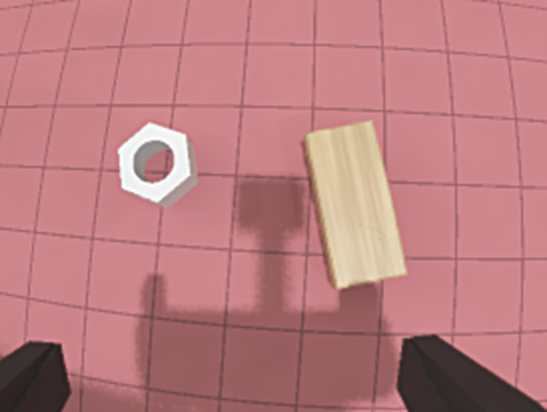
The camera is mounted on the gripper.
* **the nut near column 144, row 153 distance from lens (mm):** 259
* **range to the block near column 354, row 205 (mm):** 219
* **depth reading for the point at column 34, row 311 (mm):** 259
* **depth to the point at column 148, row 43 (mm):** 282
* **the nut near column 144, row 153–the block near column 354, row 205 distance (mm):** 121
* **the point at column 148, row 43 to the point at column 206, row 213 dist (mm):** 117
